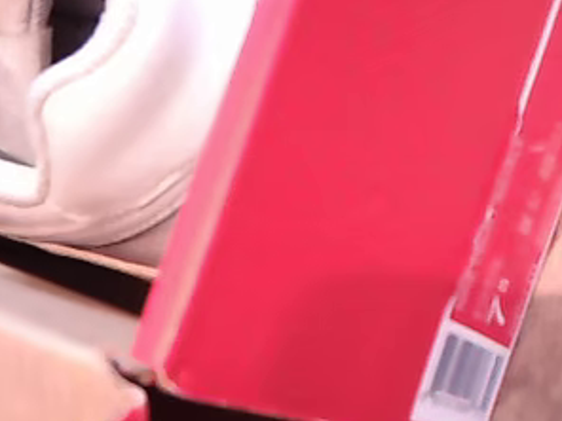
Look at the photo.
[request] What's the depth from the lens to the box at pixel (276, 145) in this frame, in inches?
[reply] 3.9 inches or so.
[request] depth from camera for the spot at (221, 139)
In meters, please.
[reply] It's roughly 0.097 meters from the lens.
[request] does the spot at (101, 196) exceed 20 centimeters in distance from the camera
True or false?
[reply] false
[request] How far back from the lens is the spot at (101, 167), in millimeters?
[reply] About 158 millimeters.
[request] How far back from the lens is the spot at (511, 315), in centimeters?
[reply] It's about 18.0 centimeters away.
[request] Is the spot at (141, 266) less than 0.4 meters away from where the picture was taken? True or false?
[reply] true
